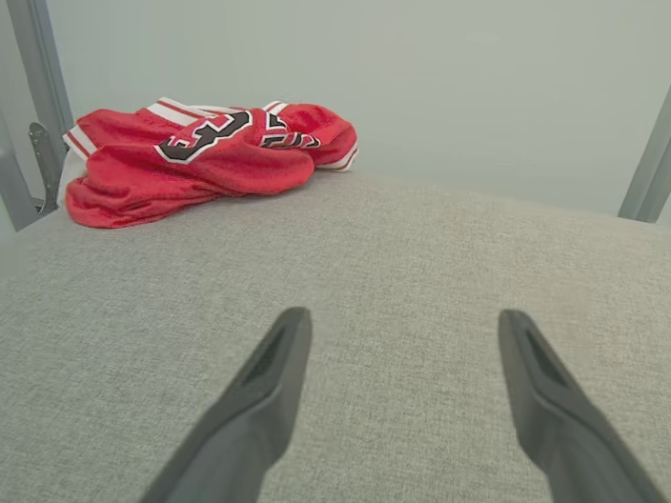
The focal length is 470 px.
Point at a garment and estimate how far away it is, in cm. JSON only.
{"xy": [175, 155], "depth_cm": 35.0}
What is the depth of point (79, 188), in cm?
36.1
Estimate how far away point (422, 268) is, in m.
0.324
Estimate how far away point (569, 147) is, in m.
0.723
